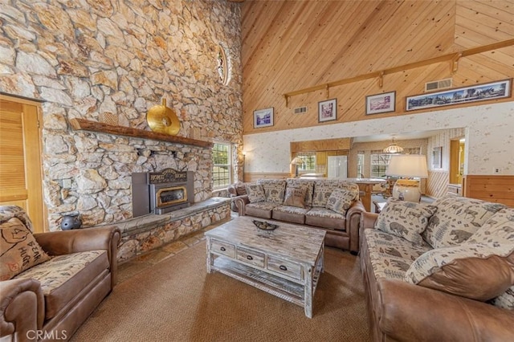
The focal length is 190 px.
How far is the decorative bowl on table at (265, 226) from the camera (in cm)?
226.0
